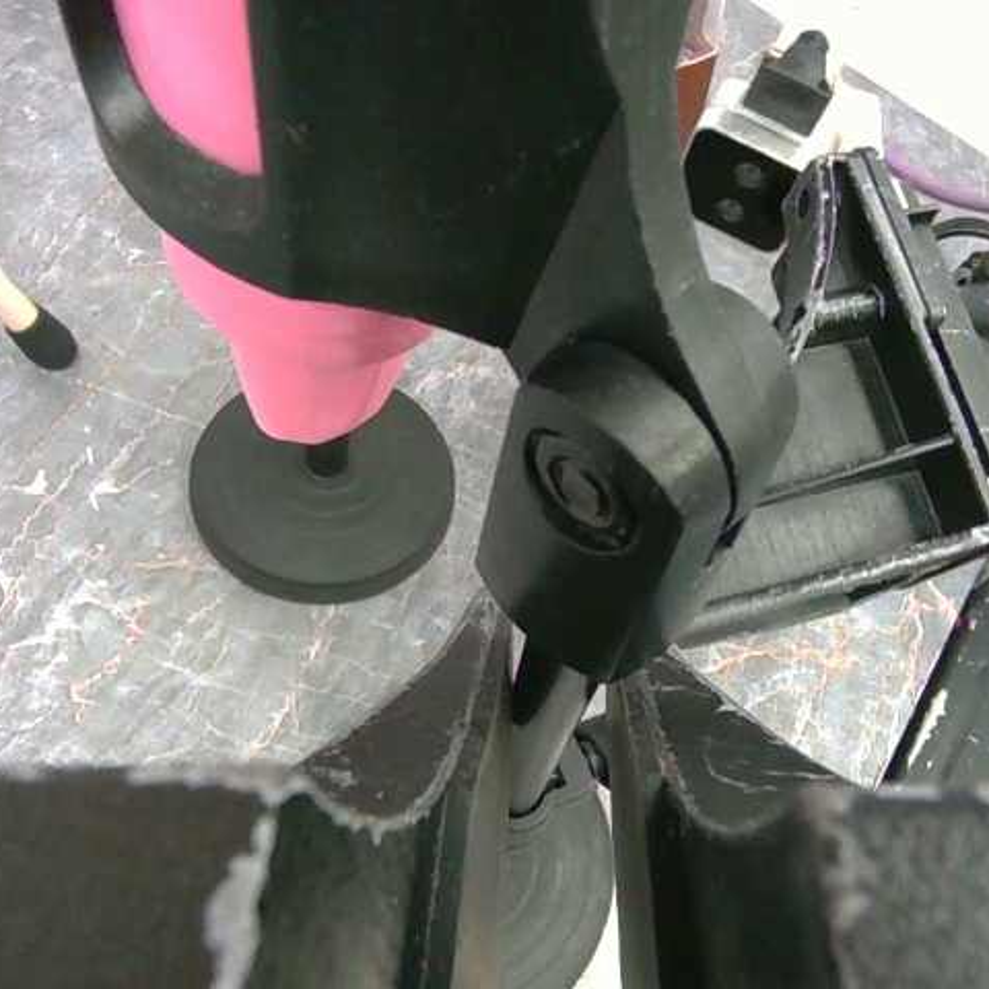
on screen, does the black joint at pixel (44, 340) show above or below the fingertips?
above

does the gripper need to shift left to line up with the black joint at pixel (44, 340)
yes

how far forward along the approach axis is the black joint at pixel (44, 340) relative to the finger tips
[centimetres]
20.4

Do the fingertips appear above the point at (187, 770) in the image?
yes

